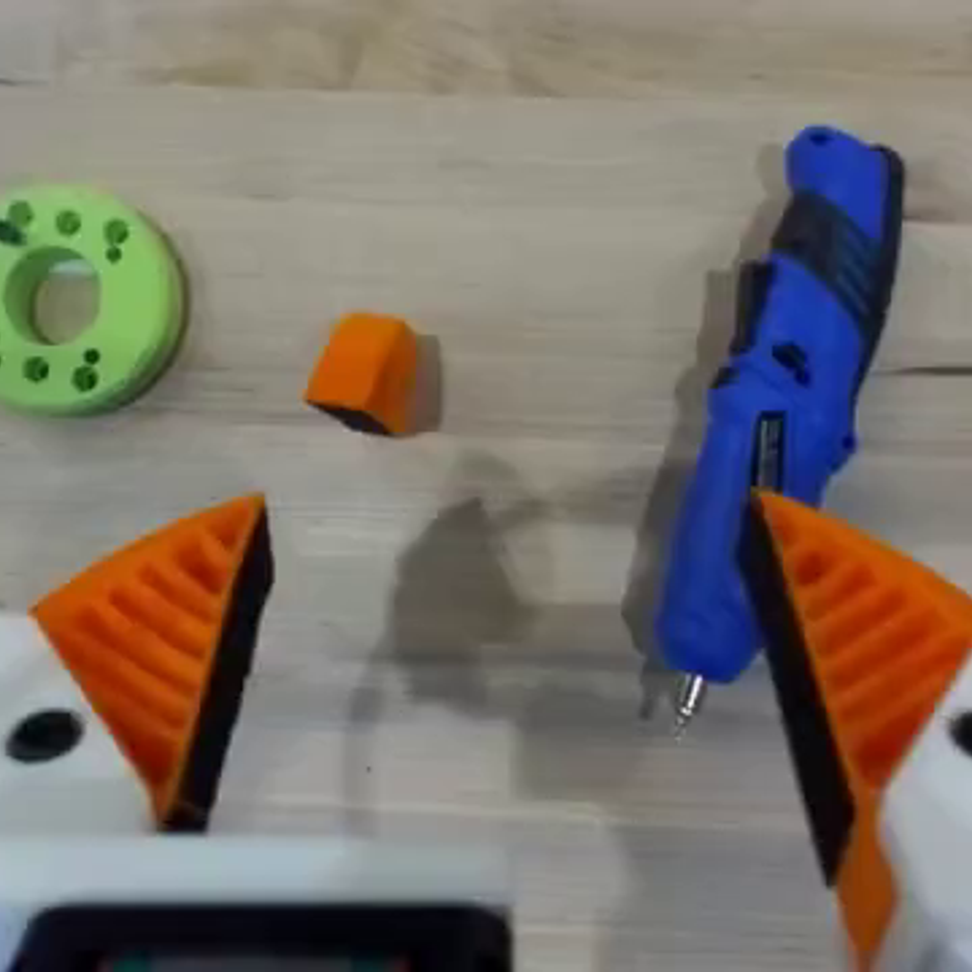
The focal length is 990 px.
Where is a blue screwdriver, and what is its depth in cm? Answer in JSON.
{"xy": [800, 406], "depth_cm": 34.2}
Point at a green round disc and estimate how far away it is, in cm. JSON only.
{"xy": [60, 298], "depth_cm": 39.4}
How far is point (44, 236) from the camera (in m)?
0.377
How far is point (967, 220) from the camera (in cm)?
38.6
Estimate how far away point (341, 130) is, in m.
0.397
